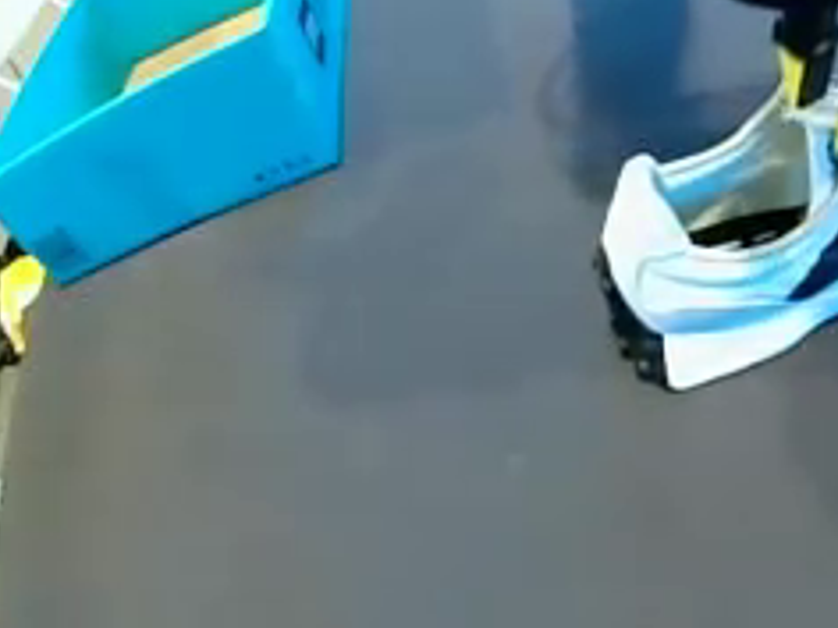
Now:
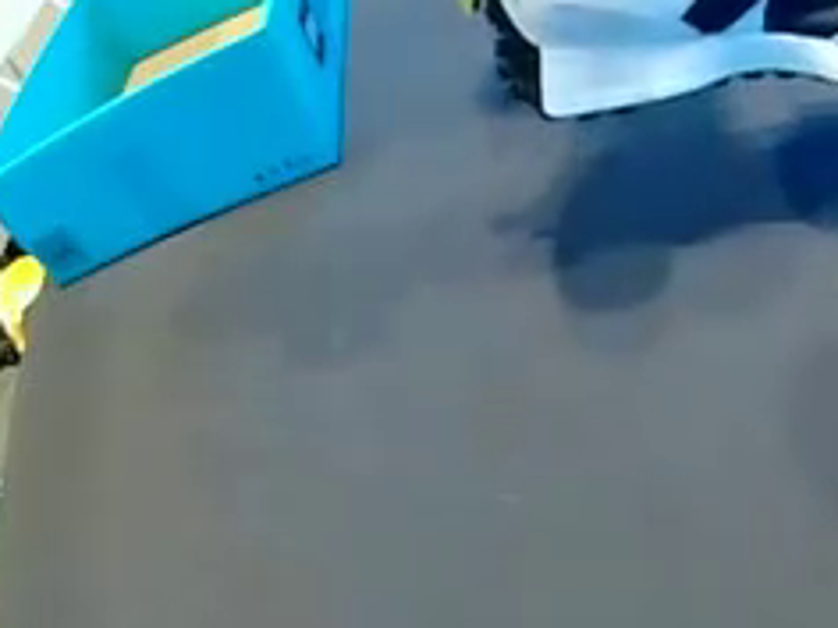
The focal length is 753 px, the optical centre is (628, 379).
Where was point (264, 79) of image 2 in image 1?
[264, 79]
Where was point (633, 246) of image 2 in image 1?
hidden
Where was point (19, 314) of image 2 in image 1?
[19, 313]
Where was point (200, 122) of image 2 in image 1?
[201, 122]
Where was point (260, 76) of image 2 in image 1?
[261, 76]
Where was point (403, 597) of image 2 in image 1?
[403, 597]
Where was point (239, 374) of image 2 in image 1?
[240, 374]
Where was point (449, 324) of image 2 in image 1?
[449, 324]
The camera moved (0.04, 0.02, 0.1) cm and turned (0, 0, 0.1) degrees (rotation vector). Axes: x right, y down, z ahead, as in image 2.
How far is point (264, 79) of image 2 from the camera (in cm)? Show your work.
Same point in image 1: (264, 79)
Lens distortion: too large to triangulate
Estimated depth ≈ 45.6 cm
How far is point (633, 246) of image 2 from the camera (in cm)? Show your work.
Same point in image 1: hidden, so can't triangulate
Estimated depth ≈ 46.2 cm
